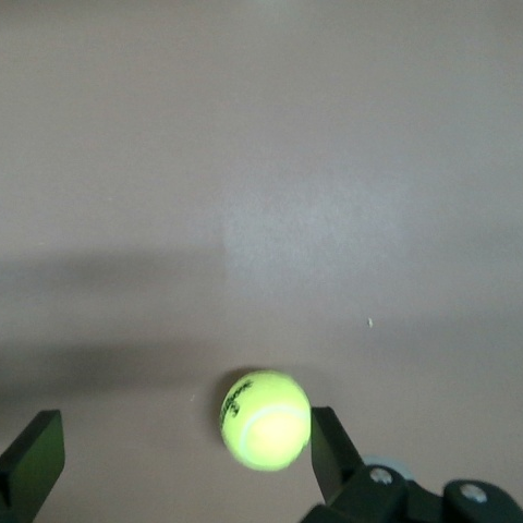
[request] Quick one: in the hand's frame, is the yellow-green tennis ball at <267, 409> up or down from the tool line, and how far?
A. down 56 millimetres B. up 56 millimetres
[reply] A
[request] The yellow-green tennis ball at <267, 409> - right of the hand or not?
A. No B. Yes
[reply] B
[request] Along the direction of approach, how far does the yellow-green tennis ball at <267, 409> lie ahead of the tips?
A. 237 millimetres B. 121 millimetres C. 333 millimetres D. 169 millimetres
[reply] B
